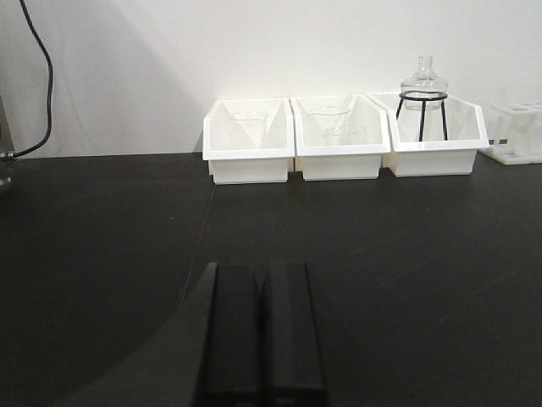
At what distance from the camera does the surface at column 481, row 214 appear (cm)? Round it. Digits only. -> 58
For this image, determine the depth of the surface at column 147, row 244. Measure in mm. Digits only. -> 540
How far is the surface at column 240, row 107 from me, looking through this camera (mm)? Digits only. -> 875
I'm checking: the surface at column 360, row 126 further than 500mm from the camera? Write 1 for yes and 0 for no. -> 1
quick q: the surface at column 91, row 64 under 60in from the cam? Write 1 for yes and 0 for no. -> 1
